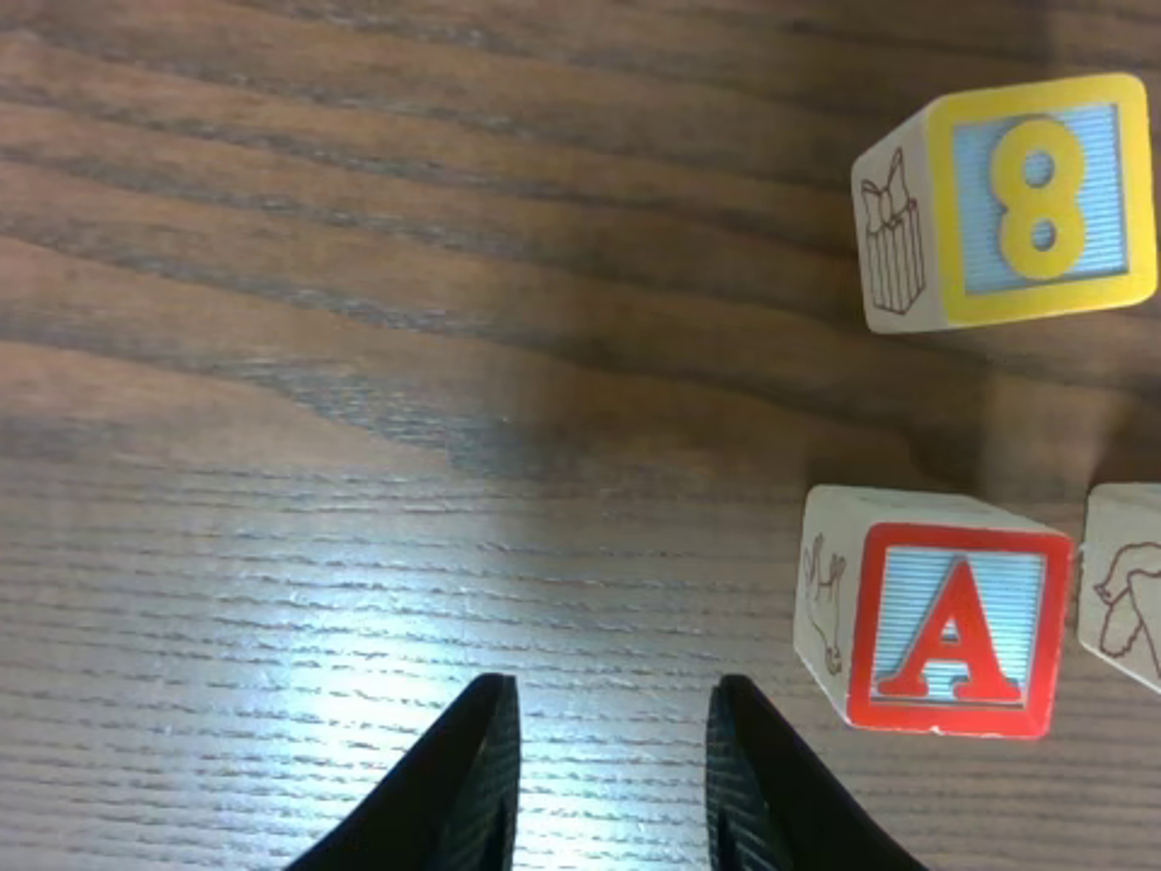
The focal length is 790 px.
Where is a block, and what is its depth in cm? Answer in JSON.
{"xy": [1004, 182], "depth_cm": 10.2}
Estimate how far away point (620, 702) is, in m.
0.14
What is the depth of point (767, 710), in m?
0.08
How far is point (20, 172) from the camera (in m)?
0.13
